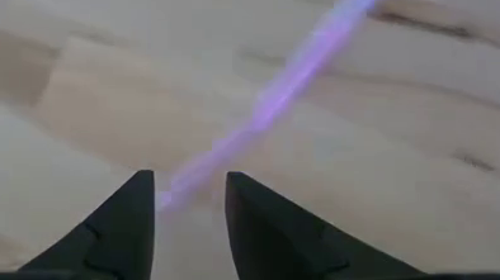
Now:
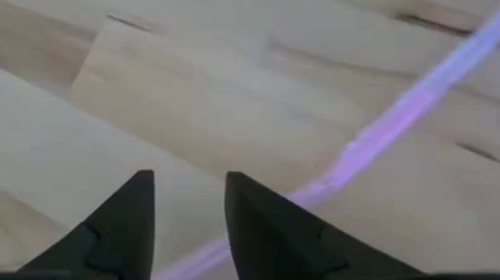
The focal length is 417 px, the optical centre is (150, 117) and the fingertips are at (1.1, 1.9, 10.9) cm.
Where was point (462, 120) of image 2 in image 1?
[453, 126]
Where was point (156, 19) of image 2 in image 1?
[122, 32]
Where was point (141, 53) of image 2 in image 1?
[106, 69]
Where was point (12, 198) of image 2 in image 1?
out of view
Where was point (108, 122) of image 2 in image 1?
[72, 141]
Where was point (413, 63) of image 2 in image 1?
[396, 67]
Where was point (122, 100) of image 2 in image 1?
[86, 118]
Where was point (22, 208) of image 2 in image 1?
out of view
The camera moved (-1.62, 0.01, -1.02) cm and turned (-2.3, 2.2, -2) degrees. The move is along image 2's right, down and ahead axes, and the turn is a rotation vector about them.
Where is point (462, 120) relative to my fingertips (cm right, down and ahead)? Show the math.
Same point in image 1: (453, 126)
Lens distortion: small
Corrected for the turn = (453, 126) rotated by (2.3, -2.2, 2) degrees = (429, 119)
Disparity in x = 429 - 462 = -33 px
Pixels from centre = 429 - 150 = 279 px
Depth = (focal length * move right - pixels from centre * move ahead) / disparity = (417 * (-1.62) - 279 * (-1.02)) / (-33) = (-675.54 - (-284.58)) / (-33) = -390.96 / (-33) = 11.8 cm
Right of the camera ≈ 9.0 cm
Down from the camera ≈ 0.1 cm
From the fingertips = (right, down, depth) - fingertips = (9.0, 0.1, 11.8) - (1.1, 1.9, 10.9) = (7.9, -1.8, 0.9) cm
Between the fingers? no
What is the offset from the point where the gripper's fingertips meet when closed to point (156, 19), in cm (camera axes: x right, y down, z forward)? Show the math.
Same point in image 1: (122, 32)
Lens distortion: small
Corrected for the turn = (122, 32) rotated by (2.3, -2.2, 2) degrees = (109, 13)
Disparity in x = 109 - 156 = -47 px
Pixels from centre = 109 - 150 = -41 px
Depth = (focal length * move right - pixels from centre * move ahead) / disparity = (417 * (-1.62) - (-41) * (-1.02)) / (-47) = (-675.54 - 41.82) / (-47) = -717.36 / (-47) = 15.3 cm
Right of the camera = (x - centre x) * depth / focal length = (156 - 150) * 15.3 / 417 = 0.2 cm
Down from the camera = (y - centre y) * depth / focal length = (19 - 117) * 15.3 / 417 = -3.6 cm
From the fingertips = (right, down, depth) - fingertips = (0.2, -3.6, 15.3) - (1.1, 1.9, 10.9) = (-0.9, -5.5, 4.4) cm
Between the fingers? no
